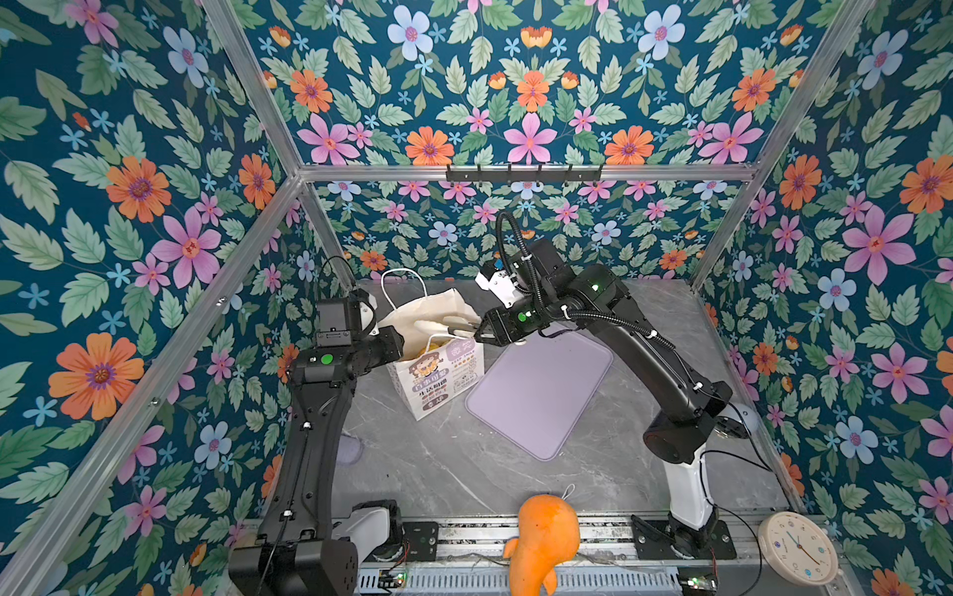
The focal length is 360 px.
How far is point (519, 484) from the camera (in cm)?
83.6
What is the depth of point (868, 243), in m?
0.679
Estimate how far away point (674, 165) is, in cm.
94.4
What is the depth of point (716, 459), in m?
0.864
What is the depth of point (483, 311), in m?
1.161
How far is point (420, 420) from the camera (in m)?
0.923
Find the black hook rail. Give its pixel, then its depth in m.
(480, 175), 0.936 m
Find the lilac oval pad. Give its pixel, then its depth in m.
(350, 448), 0.859 m
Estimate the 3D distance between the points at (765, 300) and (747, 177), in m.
0.324
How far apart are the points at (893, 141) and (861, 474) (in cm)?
62.1
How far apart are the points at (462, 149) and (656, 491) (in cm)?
93.6
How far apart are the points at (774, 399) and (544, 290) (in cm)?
79.3
